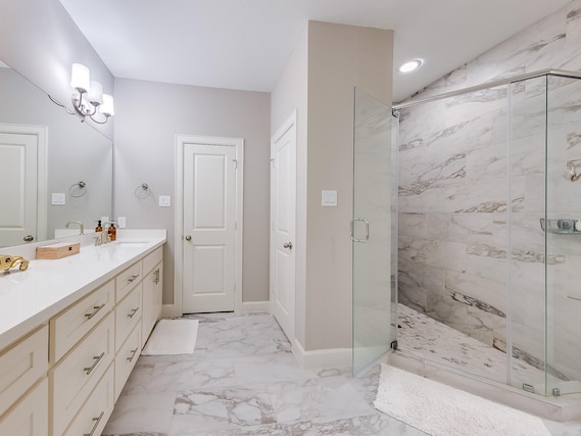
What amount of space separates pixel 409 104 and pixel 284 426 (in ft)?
7.60

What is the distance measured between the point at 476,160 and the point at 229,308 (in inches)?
114

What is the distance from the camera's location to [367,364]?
197 centimetres

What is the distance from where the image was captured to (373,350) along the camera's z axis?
2.03m

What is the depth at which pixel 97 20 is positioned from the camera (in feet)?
6.48

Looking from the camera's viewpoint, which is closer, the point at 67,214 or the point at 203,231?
the point at 67,214

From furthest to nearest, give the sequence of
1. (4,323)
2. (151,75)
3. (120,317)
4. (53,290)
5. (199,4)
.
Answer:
(151,75)
(199,4)
(120,317)
(53,290)
(4,323)

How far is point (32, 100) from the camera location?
1572 millimetres

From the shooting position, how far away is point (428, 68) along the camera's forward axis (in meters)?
2.73

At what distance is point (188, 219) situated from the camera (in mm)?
2986

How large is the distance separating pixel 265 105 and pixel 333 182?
1655 millimetres

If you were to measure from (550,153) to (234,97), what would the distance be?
111 inches

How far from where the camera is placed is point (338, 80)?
205cm

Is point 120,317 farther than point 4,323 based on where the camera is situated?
Yes

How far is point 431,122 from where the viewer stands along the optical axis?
2.98 metres

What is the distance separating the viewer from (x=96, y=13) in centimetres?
190

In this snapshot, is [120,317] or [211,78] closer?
[120,317]

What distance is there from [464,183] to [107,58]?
3.53 m

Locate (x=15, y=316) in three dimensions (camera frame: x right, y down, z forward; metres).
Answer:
(-0.78, 0.28, 0.73)

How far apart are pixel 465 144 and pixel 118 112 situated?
350cm

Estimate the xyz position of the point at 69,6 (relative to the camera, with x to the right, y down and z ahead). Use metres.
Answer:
(-1.55, -1.48, 1.83)

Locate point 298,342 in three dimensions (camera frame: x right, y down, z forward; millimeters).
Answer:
(60, 979, 2132)

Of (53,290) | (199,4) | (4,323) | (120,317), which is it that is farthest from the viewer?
(199,4)
